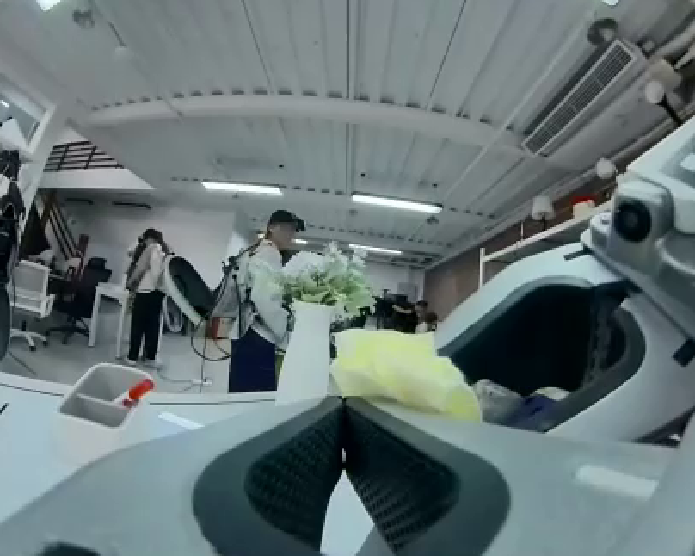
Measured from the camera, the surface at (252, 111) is 2.23 m away.
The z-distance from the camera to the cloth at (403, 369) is 0.09 m.
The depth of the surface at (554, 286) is 0.10 m.
